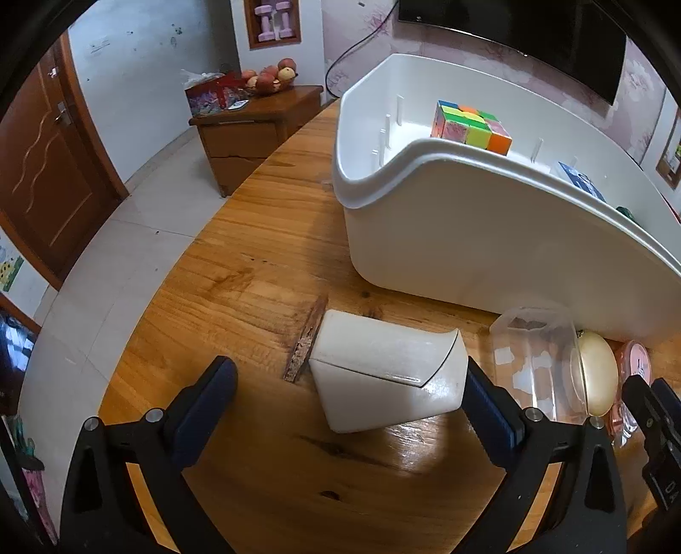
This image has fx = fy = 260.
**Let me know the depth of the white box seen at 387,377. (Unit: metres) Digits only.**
0.085

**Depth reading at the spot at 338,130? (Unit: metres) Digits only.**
0.078

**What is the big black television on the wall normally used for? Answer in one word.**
Watching

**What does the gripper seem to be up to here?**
It seems to be picking up or setting down a small white object on the table.

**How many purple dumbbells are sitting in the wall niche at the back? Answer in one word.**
Two

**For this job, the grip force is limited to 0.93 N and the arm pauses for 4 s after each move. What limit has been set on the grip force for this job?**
The grip force is limited to 0.93 N.

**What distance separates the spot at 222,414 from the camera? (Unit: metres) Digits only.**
0.088

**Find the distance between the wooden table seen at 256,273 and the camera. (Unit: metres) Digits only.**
0.138

